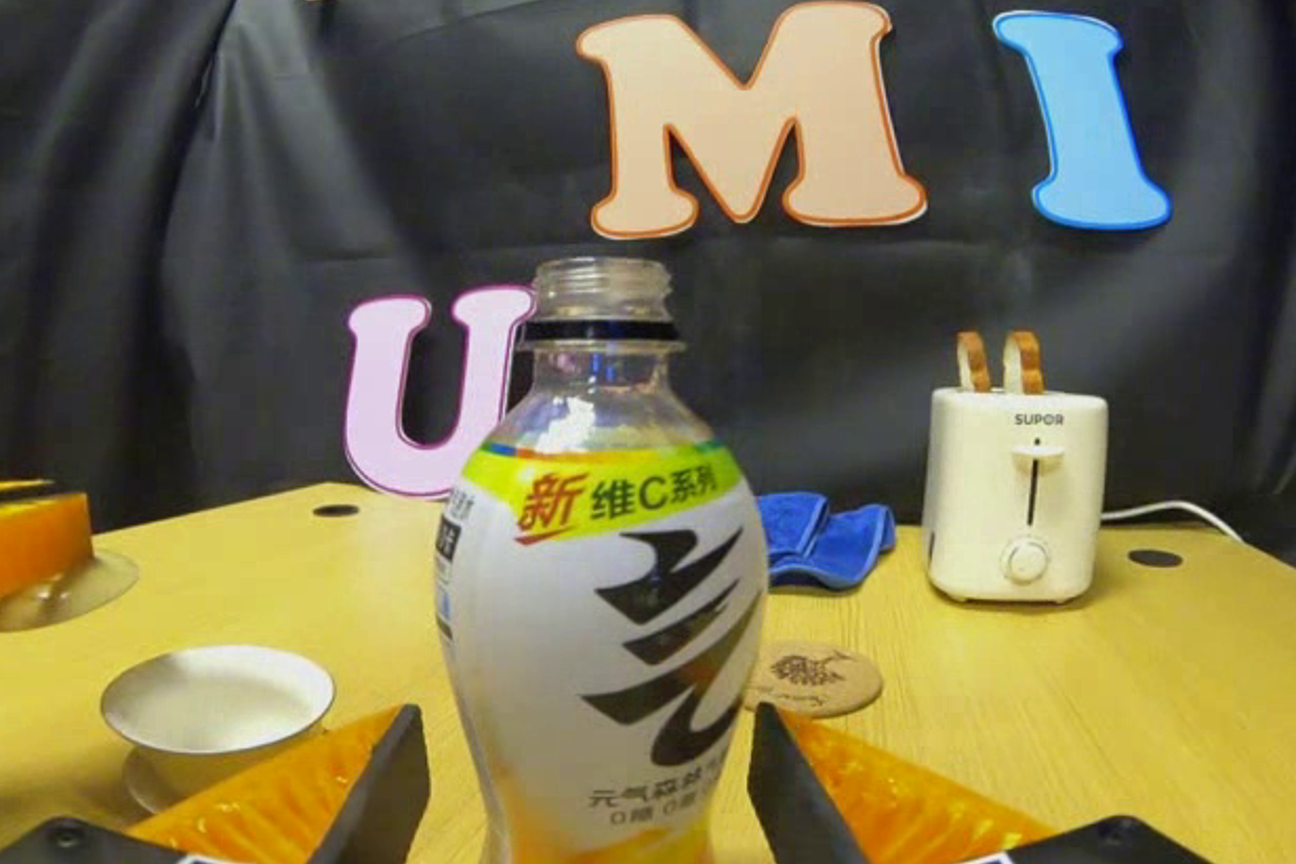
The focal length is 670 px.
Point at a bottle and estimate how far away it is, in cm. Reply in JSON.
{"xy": [604, 642], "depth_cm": 10.5}
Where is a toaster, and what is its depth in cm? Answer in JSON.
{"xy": [1017, 490], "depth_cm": 40.0}
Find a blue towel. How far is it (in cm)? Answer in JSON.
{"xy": [825, 532], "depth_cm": 60.4}
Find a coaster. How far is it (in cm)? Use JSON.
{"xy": [815, 682], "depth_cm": 33.2}
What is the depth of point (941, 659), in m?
0.35
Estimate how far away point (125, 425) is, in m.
0.88
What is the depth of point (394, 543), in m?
0.67
